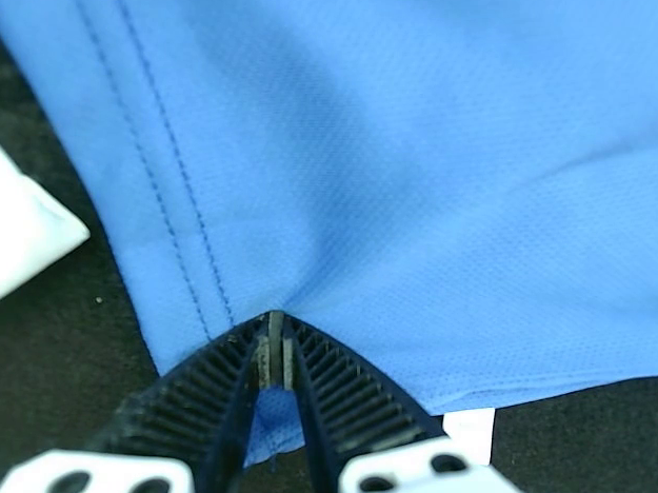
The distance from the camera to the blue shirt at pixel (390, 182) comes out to 5 inches.
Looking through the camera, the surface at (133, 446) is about 3 inches away.
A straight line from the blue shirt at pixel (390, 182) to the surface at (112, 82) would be 3 inches long.
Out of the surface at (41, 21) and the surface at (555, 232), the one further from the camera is the surface at (555, 232).
